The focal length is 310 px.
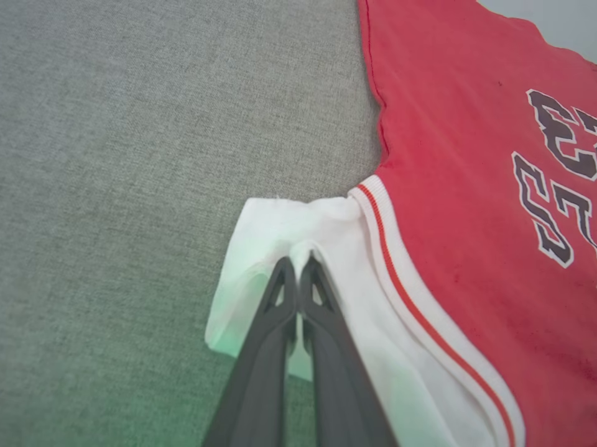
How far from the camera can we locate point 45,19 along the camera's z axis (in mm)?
144

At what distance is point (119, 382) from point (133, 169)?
3.12 inches

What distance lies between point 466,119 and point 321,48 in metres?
0.097

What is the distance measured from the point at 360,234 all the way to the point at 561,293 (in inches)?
4.08

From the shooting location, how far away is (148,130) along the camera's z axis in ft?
0.431

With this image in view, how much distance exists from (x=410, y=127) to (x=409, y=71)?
0.053 m

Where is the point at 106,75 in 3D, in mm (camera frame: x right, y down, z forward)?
(-90, -69, 137)

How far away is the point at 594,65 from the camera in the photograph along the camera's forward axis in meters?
0.272

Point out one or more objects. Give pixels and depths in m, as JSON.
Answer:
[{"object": "garment", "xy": [466, 217], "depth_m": 0.141}]

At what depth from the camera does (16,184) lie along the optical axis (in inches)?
4.37

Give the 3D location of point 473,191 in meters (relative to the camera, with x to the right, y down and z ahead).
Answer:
(0.087, -0.016, 0.147)

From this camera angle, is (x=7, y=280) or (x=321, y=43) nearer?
(x=7, y=280)

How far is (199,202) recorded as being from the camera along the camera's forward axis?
0.413 ft

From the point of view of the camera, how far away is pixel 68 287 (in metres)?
0.105

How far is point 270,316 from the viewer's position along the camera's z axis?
0.245ft

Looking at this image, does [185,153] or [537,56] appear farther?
[537,56]

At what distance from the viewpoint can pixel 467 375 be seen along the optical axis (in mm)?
116

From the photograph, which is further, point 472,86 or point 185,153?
point 472,86
